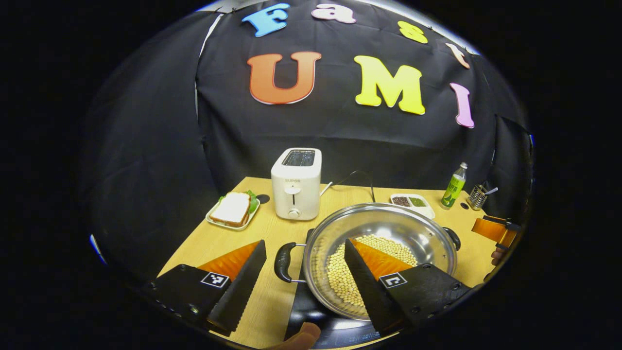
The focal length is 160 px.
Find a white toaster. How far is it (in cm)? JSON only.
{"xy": [296, 184], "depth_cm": 35.0}
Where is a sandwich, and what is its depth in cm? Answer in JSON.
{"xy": [233, 210], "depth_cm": 36.5}
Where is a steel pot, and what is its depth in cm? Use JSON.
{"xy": [388, 228], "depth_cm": 29.1}
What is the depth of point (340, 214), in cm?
27.8
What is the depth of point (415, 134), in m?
0.56
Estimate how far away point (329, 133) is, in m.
0.62
